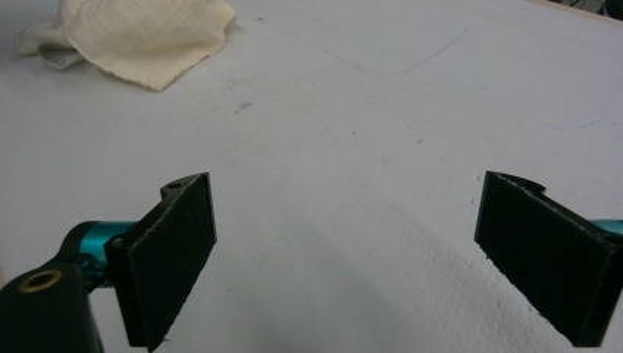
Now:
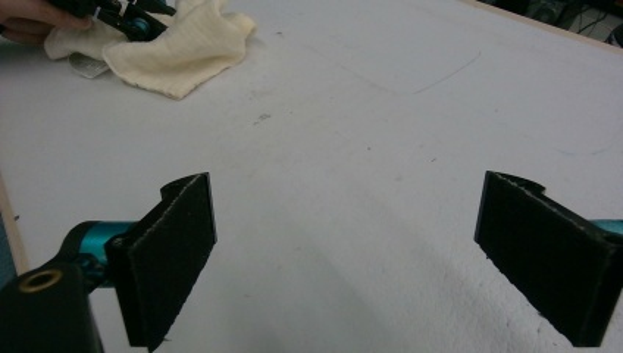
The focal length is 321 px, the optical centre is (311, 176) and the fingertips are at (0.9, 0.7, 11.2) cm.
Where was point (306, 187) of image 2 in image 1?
[289, 175]
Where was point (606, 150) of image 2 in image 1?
[596, 122]
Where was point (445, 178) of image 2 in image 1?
[433, 159]
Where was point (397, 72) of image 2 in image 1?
[382, 53]
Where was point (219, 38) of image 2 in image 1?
[199, 19]
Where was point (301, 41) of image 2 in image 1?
[283, 26]
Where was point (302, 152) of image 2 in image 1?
[285, 140]
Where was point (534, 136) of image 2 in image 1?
[523, 111]
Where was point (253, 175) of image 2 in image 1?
[234, 166]
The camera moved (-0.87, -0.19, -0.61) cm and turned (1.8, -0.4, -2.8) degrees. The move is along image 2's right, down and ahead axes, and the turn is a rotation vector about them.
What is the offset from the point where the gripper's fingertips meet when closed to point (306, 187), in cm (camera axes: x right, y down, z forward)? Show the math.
In image 1: (289, 175)
Lens distortion: small
Without the rotation = (289, 175) rotated by (-1.8, 0.4, 2.8) degrees = (291, 184)
Parallax in x = 291 - 306 = -15 px
Pixels from centre = 291 - 311 = -20 px
Depth = (focal length × move right - pixels from centre × move ahead) / parallax = (321 × (-0.87) - (-20) × (-0.61)) / (-15) = (-279.27 - 12.2) / (-15) = -291.47 / (-15) = 19.4 cm
Right of the camera = (x - centre x) × depth / focal length = (306 - 311) × 19.4 / 321 = -0.3 cm
Down from the camera = (y - centre y) × depth / focal length = (187 - 176) × 19.4 / 321 = 0.7 cm
From the fingertips = (right, down, depth) - fingertips = (-0.3, 0.7, 19.4) - (0.9, 0.7, 11.2) = (-1.2, 0.0, 8.2) cm
Would the fingertips close on that exact spot? no
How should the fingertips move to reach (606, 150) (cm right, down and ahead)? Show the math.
In image 1: (596, 122)
Lens distortion: small
Without the rotation = (596, 122) rotated by (-1.8, 0.4, 2.8) degrees = (601, 146)
Parallax in x = 601 - 606 = -5 px, too small to triangulate
Depth ≈ 22.5 cm
Right of the camera ≈ 20.9 cm
Down from the camera ≈ -1.8 cm
From the fingertips = (right, down, depth) - fingertips = (20.9, -1.8, 22.5) - (0.9, 0.7, 11.2) = (20.0, -2.5, 11.3) cm
Would the fingertips close on that exact spot? no
